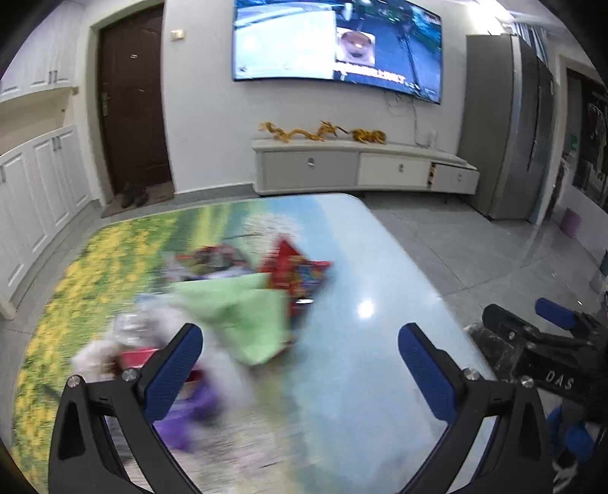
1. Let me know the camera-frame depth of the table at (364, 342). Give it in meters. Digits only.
0.201
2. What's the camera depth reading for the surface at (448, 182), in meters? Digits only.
1.464
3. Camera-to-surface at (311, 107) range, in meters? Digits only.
1.308
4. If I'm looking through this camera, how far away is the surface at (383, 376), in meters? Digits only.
0.171
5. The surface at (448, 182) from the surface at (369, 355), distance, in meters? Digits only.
1.789
